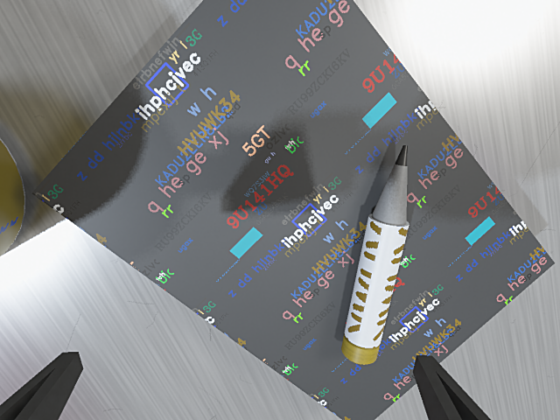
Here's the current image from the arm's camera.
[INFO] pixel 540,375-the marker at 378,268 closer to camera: The marker at 378,268.
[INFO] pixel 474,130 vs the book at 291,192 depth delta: 0.030m.
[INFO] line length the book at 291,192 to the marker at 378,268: 0.041m.
